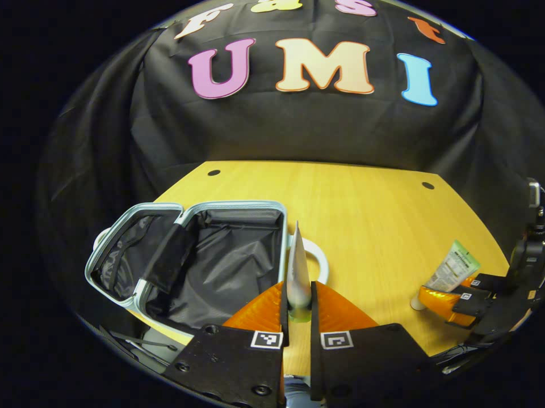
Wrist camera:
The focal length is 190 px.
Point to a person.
no person in this image
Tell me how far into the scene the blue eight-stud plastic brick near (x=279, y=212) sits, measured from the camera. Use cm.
can't see any blue eight-stud plastic brick
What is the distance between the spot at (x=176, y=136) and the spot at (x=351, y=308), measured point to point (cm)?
95.9
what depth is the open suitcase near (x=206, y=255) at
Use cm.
34.1
